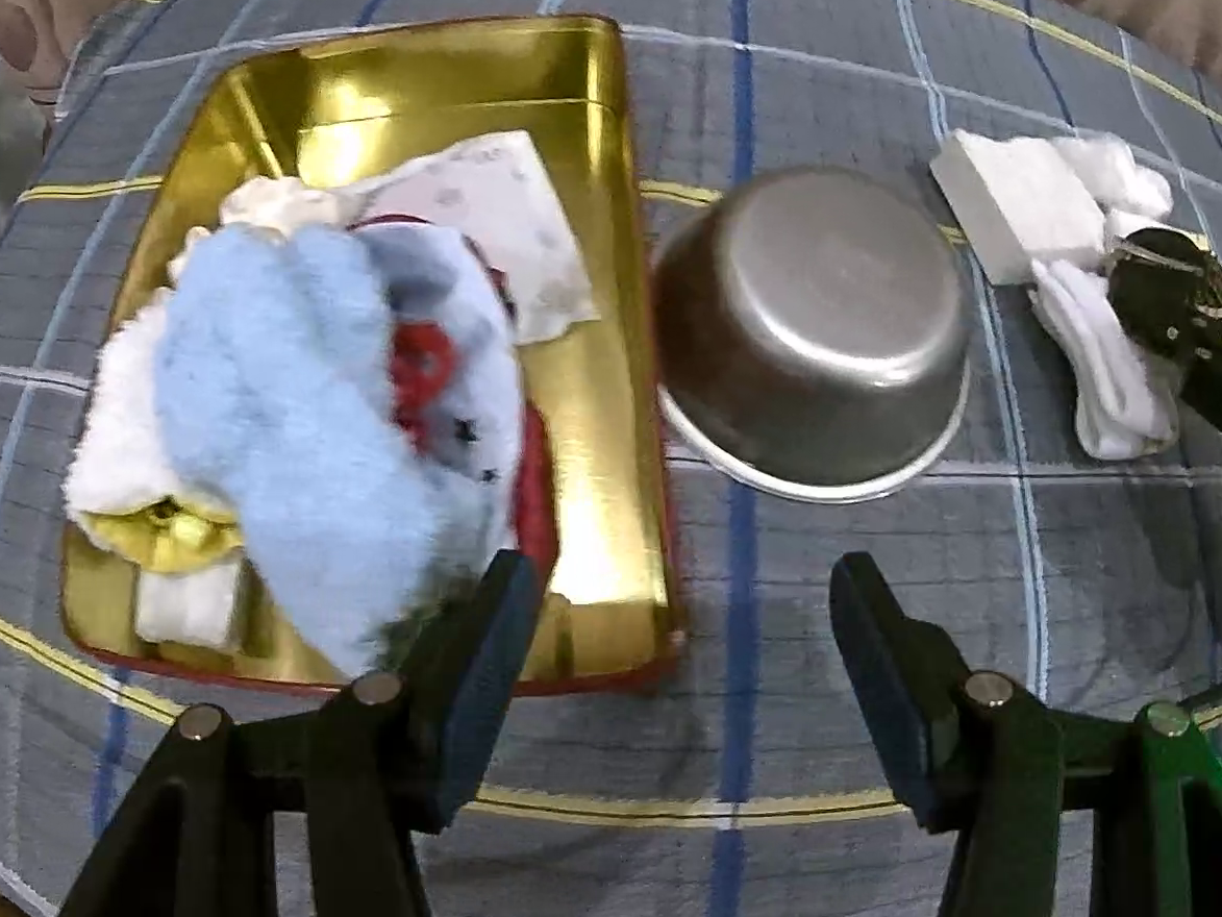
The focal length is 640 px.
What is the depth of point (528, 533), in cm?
16.1
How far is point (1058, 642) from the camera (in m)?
0.184
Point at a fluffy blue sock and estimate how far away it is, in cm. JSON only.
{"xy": [297, 400], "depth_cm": 12.3}
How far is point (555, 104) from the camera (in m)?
0.258
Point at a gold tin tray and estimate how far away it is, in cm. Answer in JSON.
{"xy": [590, 319], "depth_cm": 21.4}
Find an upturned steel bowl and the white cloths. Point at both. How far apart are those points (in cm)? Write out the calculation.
Upturned steel bowl: at (819, 329), depth ≈ 18.0 cm
White cloths: at (1098, 361), depth ≈ 20.4 cm
Gap across the image ≈ 11.8 cm
Depth gap = 20.4 - 18.0 = 2.4 cm
Distance = √(gap across the image² + depth gap²) = √(11.8² + 2.4²) = 12.0 cm
